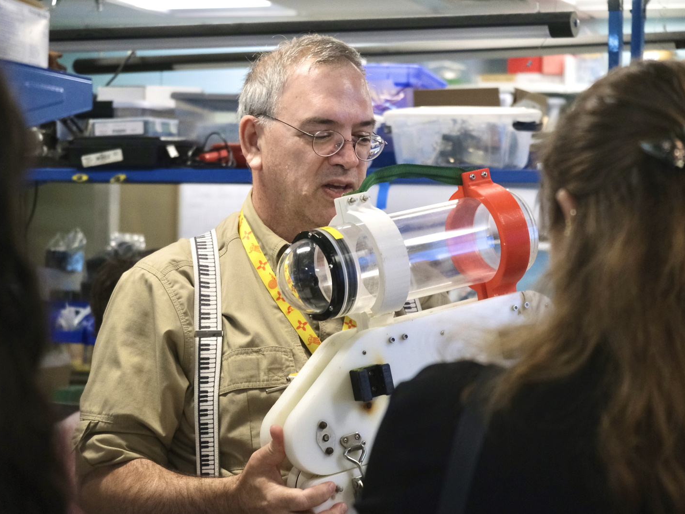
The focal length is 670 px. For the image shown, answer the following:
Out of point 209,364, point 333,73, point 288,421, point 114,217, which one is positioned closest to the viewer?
point 288,421

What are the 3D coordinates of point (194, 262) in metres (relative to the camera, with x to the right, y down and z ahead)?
(-0.29, 0.01, 1.31)

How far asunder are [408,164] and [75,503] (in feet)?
2.19

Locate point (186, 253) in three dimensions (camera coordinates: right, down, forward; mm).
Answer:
(-314, -8, 1350)

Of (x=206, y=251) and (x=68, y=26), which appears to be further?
(x=68, y=26)

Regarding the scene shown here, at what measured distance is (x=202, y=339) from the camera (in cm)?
124

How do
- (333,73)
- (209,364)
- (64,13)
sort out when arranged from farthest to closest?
(64,13) > (333,73) > (209,364)

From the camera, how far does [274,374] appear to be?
126cm

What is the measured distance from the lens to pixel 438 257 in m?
1.20

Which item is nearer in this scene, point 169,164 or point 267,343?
point 267,343

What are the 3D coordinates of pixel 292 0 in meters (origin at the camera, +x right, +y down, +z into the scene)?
(-0.16, -0.80, 2.11)

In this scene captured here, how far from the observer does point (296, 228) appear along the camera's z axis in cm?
147

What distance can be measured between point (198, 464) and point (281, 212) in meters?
0.55

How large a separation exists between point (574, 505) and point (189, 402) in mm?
791

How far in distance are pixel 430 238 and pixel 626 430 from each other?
0.60 meters

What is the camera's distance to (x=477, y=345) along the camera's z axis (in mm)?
786

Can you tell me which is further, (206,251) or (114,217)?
(114,217)

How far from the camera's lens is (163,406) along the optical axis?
4.01 feet

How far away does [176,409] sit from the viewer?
1.25 meters

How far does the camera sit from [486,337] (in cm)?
77

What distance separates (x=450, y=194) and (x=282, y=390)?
50.4 inches

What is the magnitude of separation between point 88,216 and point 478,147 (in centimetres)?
219

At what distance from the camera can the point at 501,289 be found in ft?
3.66
